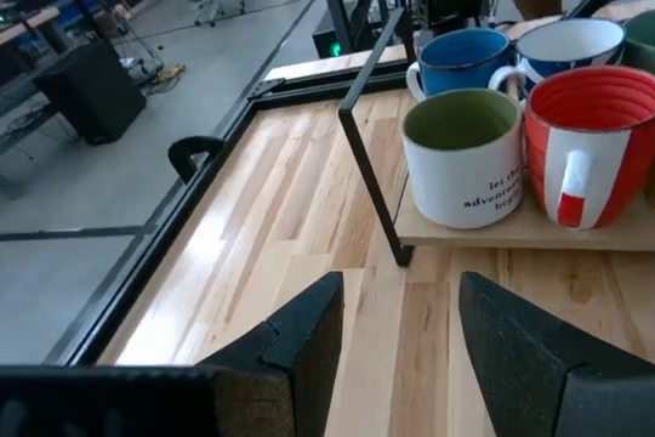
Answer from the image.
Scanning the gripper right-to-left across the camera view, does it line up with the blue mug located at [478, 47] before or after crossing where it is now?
before
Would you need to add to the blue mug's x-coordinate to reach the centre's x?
no
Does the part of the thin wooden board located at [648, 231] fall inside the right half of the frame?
yes
